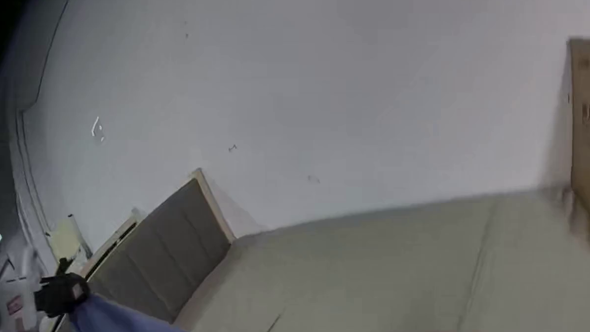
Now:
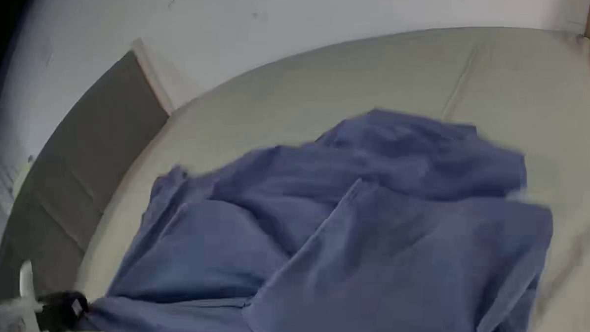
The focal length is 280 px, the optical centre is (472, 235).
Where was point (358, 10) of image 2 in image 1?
[393, 183]
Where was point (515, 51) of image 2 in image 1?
[515, 224]
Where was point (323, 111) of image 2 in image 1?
[386, 289]
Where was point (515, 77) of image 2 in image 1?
[514, 257]
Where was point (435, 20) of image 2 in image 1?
[454, 190]
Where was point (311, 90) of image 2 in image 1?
[371, 264]
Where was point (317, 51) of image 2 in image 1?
[364, 215]
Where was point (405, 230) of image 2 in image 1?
out of view
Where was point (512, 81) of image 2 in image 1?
[512, 262]
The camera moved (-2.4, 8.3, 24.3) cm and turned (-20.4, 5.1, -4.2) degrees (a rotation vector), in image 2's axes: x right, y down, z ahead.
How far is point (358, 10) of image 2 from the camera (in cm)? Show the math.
Match in image 1: (393, 183)
Lens distortion: too large to triangulate
Estimated depth: about 54.7 cm
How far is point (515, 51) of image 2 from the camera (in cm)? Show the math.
Match in image 1: (515, 224)
Lens distortion: too large to triangulate
Estimated depth: about 49.9 cm
